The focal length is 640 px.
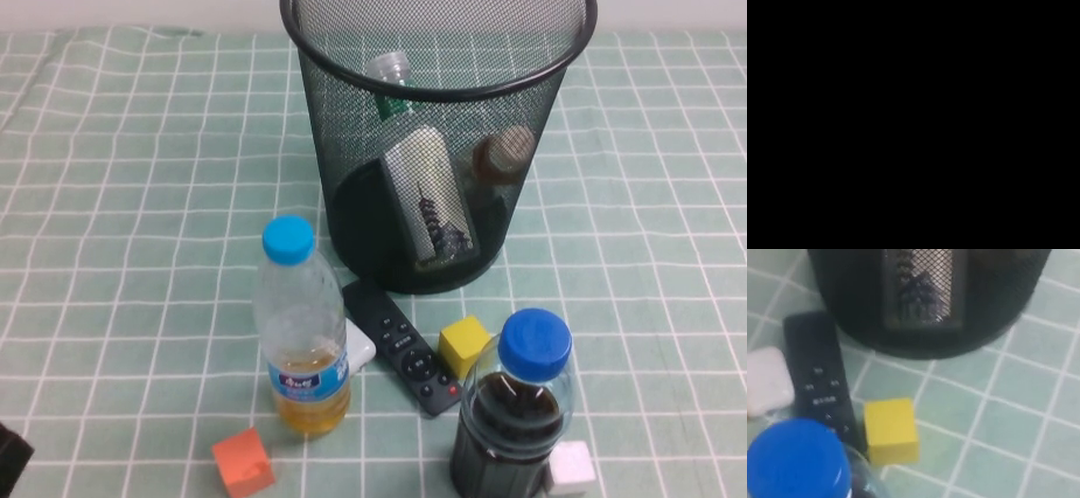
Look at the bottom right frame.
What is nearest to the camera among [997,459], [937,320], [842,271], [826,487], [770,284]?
[826,487]

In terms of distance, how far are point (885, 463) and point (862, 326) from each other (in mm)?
114

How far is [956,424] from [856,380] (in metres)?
0.088

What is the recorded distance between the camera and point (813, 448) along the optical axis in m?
0.253

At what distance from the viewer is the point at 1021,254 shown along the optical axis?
45.8cm

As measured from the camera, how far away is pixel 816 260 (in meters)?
0.499

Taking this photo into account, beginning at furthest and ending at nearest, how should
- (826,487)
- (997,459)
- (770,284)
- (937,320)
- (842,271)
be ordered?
(770,284), (842,271), (997,459), (937,320), (826,487)

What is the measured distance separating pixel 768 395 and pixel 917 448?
0.123 meters

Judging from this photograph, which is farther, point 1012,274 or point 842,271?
point 842,271

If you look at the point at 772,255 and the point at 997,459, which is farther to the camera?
the point at 772,255

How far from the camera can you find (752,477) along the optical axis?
24.8 centimetres

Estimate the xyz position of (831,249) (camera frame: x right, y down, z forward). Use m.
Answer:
(-0.064, -0.096, 0.515)

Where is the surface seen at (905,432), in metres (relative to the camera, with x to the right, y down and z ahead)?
(-0.006, 0.041, 0.452)

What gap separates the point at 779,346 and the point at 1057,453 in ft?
0.776

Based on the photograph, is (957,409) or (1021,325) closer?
(957,409)

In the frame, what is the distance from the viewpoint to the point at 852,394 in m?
0.507

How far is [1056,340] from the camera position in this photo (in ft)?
1.738

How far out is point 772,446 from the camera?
0.254 m

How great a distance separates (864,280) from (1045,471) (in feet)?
0.663

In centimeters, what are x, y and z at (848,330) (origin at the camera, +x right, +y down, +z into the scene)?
(-5.3, -3.4, 52.5)

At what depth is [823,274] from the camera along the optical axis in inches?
20.43

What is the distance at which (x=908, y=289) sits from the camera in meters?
0.406

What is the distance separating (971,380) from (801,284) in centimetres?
17.1
